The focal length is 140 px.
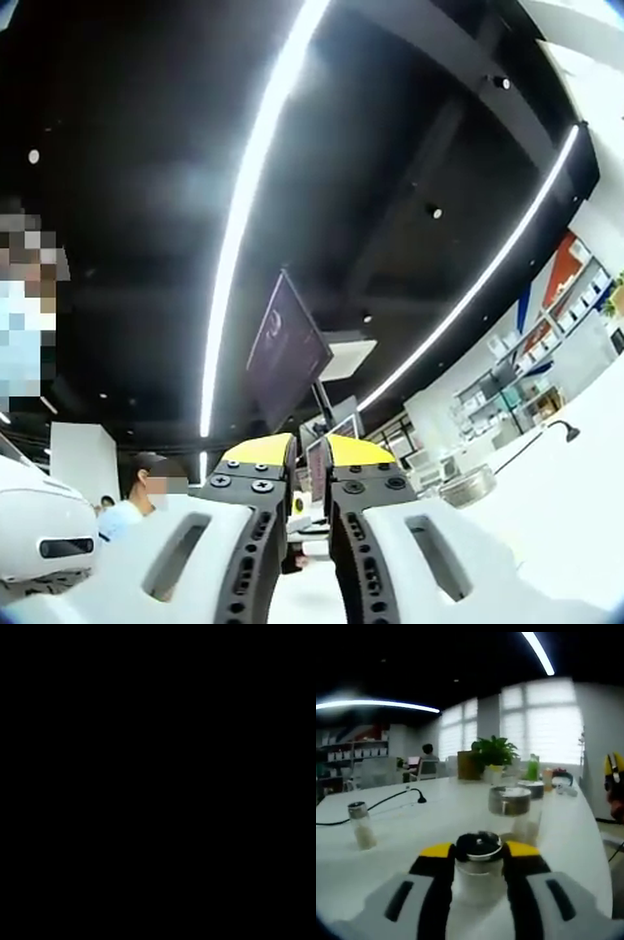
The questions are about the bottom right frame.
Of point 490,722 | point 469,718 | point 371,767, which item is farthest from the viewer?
point 469,718

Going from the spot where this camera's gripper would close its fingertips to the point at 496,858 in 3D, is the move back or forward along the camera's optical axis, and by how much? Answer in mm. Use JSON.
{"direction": "back", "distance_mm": 26}

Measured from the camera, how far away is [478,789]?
0.78 meters

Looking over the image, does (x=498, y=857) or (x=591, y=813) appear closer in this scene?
(x=498, y=857)

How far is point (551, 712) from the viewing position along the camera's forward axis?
1859mm

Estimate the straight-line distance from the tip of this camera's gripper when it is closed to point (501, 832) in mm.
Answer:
38

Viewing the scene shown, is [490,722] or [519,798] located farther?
[490,722]

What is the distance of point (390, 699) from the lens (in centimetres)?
267.7

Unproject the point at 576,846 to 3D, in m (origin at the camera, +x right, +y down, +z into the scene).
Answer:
(0.212, 0.126, 0.188)

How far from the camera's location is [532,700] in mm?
2063

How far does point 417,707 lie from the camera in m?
3.13

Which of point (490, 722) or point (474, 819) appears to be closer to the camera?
point (474, 819)

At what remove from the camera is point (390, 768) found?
49.85 inches

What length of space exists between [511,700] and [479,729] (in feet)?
3.58

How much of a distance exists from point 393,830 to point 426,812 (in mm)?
146

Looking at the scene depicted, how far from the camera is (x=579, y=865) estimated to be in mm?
137

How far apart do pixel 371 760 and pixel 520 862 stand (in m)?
1.56

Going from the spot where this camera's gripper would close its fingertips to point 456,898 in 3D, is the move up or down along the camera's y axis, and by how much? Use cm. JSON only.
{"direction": "down", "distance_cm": 9.0}

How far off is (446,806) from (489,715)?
299.8 centimetres

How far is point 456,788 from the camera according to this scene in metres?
0.81

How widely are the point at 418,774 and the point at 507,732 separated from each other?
201.0 cm

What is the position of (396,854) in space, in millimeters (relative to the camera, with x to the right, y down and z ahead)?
(-139, 126, 197)

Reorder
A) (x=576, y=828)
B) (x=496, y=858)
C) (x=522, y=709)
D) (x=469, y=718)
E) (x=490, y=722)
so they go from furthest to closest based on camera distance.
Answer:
(x=469, y=718) > (x=490, y=722) > (x=522, y=709) > (x=576, y=828) > (x=496, y=858)

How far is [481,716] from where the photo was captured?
9.907ft

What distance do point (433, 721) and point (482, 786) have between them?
15.119 feet

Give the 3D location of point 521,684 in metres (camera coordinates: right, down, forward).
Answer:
(1.065, -2.196, 2.117)

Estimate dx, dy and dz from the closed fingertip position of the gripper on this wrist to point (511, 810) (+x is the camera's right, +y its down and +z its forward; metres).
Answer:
(0.040, -0.022, 0.021)
